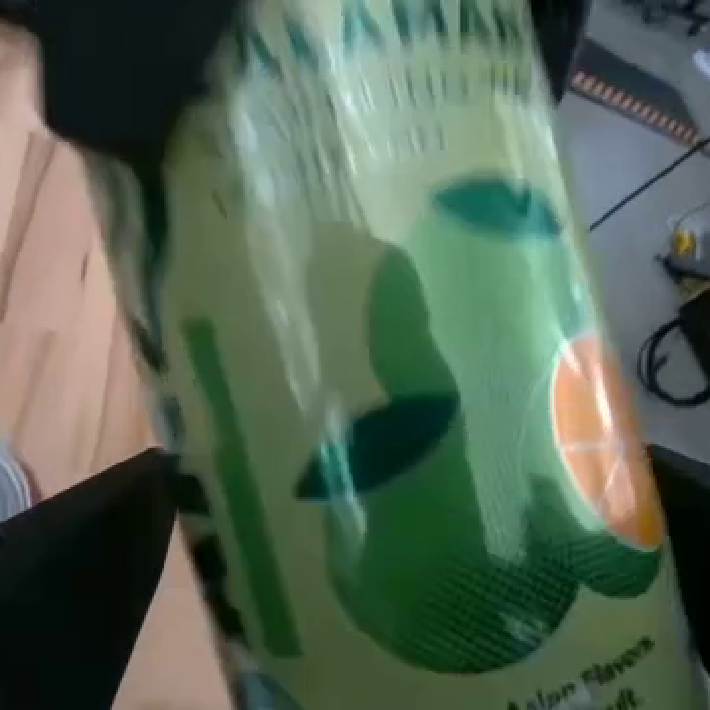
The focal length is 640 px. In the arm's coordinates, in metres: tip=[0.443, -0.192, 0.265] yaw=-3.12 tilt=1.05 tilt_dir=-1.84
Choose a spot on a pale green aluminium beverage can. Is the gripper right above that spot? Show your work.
Pale green aluminium beverage can: at (425, 523)
Spot straight below the gripper: (409, 468)
Error right in the picture ≈ -0.015 m, after correcting for the viewing angle (in raw pixels, the point is right of the landing spot)
Error up in the picture ≈ -0.023 m
Picture right, in the arm's axes = (cos(yaw), sin(yaw)) = (cos(-3.12), sin(-3.12)) = (-1.000, -0.022)
Picture up, in the arm's axes = (-sin(yaw), cos(yaw)) = (0.022, -1.000)
Move = error right · picture right + error up · picture up = -0.015 · (-1.000, -0.022) + (-0.023) · (0.022, -1.000) = (0.014, 0.023) m
Target = tip + move = (0.443, -0.192) + (0.014, 0.023) = (0.457, -0.169) m
Distance to move = √(0.014² + 0.023²) = 0.027 m
Lined up (within 0.02 m)? 0.027 ≥ 0.02, so no
